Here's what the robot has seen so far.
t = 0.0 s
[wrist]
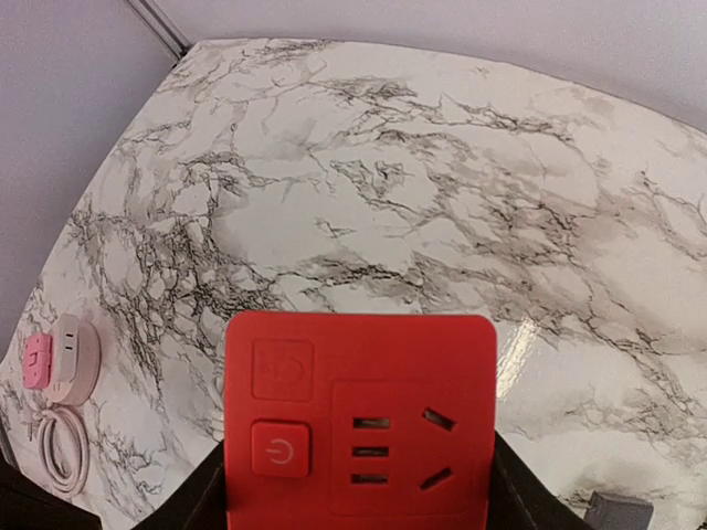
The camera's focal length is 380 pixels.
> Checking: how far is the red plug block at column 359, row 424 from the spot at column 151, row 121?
Around 55.2 centimeters.
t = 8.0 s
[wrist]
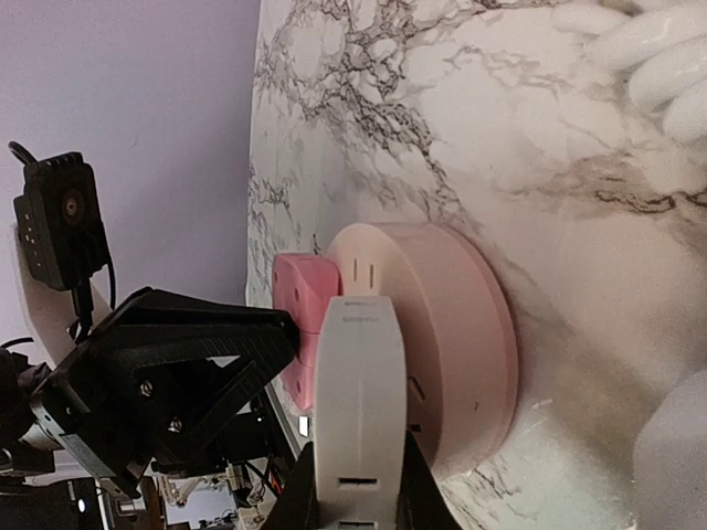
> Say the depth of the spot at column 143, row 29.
Around 40.1 centimeters.
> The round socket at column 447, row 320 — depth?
Around 9.3 centimeters.
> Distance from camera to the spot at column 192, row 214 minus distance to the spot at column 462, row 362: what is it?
Around 42.6 centimeters.
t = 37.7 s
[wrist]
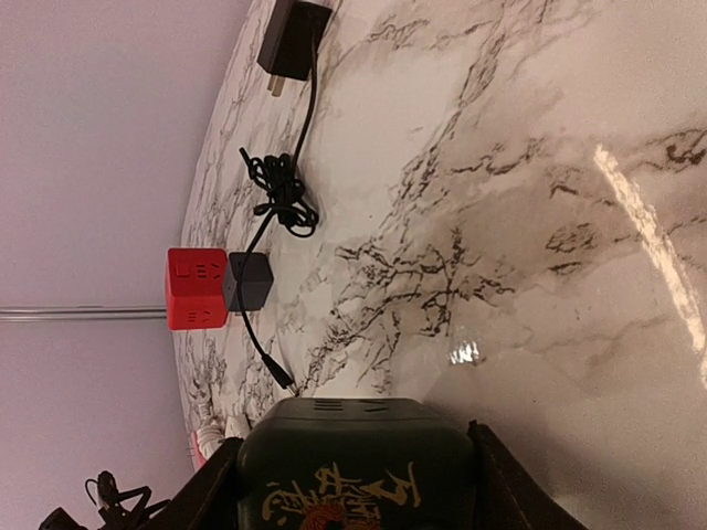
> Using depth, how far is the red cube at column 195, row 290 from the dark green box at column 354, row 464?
Around 29.0 centimeters.
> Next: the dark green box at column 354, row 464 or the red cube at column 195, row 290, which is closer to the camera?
The dark green box.
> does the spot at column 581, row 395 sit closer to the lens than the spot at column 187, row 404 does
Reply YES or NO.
YES.
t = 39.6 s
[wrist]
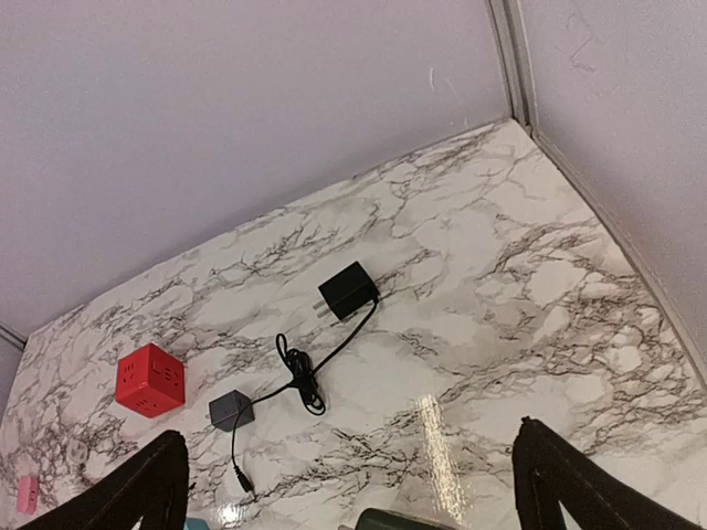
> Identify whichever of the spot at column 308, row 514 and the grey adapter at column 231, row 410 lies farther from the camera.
The grey adapter at column 231, row 410.
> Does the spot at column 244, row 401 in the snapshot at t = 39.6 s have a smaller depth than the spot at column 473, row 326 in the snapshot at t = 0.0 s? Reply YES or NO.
NO.
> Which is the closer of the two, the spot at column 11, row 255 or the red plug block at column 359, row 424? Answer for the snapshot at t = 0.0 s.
The red plug block at column 359, row 424.
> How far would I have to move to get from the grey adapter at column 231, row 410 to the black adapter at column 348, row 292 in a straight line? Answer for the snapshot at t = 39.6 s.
Around 15.9 centimeters.
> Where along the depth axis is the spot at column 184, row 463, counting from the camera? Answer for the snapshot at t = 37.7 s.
Around 80.4 centimeters.
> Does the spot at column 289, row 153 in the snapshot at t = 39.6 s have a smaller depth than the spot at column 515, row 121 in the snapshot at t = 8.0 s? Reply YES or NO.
NO.
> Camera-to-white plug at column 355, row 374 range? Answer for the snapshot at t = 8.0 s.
Around 7.1 centimeters.
